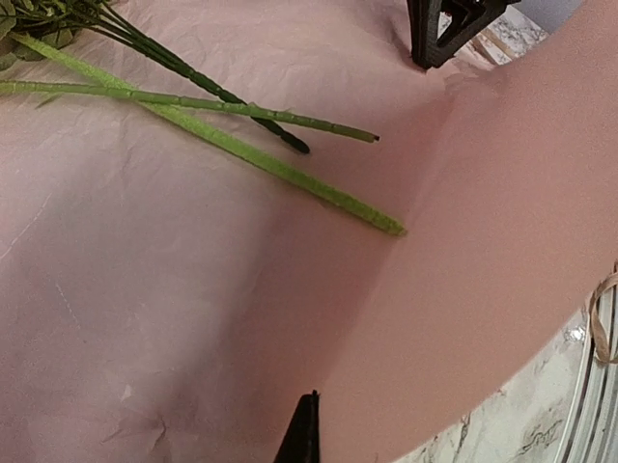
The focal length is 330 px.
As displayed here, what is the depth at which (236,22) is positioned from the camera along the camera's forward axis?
190 mm

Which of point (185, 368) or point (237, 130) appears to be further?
point (237, 130)

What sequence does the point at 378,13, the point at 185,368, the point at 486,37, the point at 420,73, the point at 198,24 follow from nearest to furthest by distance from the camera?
the point at 185,368 → the point at 198,24 → the point at 420,73 → the point at 378,13 → the point at 486,37

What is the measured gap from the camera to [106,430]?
0.311ft

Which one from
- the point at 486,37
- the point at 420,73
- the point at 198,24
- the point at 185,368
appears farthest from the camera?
the point at 486,37

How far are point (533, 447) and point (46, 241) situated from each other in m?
0.272

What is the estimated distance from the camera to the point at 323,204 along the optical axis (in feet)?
0.496

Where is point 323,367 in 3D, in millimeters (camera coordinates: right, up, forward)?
(4, -52, 125)

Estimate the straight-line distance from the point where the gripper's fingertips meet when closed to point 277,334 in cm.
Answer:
4.0

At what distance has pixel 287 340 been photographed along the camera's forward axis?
4.96 inches

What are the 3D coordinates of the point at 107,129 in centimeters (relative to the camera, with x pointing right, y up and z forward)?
(-10.7, 5.6, 13.9)

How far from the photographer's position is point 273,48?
0.609ft

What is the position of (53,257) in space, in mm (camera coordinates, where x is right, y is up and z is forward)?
(-116, -8, 113)

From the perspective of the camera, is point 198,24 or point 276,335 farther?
point 198,24

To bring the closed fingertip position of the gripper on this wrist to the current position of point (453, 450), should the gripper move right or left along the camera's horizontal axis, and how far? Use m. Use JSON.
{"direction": "right", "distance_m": 0.064}

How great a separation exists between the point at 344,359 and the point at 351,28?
0.230 metres

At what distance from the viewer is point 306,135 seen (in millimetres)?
163

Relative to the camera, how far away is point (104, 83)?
145 millimetres

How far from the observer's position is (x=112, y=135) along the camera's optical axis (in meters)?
0.139

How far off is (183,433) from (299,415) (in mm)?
60

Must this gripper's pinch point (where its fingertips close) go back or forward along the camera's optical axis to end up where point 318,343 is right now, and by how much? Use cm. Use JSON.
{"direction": "forward", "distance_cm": 3.5}

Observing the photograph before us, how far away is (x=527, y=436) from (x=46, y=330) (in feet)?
0.799

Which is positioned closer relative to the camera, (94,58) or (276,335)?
(276,335)

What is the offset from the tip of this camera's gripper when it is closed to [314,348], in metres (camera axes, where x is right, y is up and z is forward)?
(-0.001, 0.008, 0.034)

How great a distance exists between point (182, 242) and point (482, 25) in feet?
0.793

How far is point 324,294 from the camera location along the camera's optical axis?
5.37 inches

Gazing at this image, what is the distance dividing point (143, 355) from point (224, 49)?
0.583 feet
